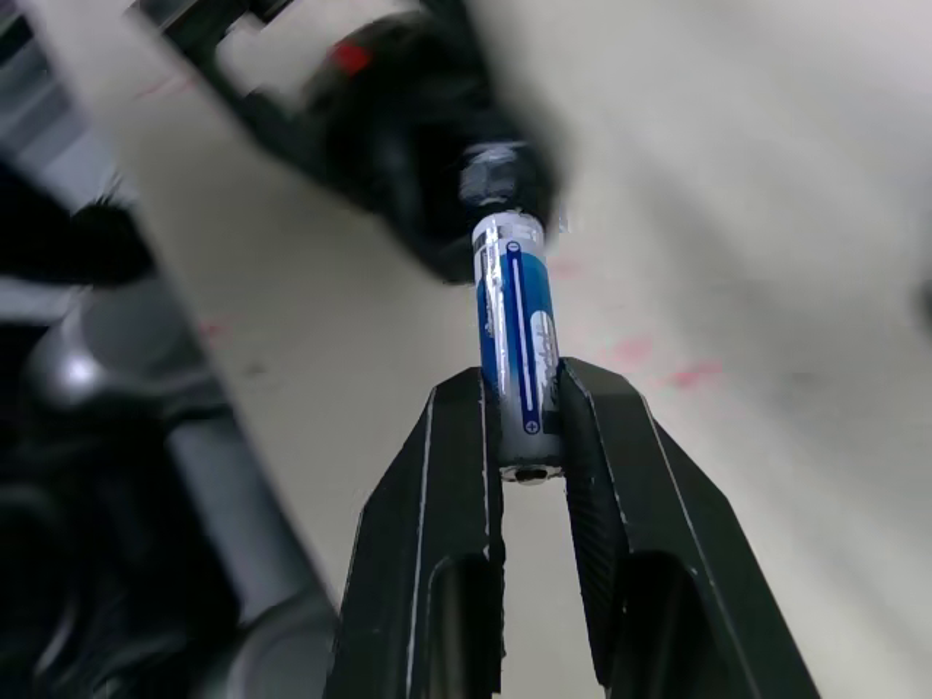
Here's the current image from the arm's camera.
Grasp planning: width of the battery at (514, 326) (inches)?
0.5 inches
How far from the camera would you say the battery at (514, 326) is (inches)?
3.8 inches
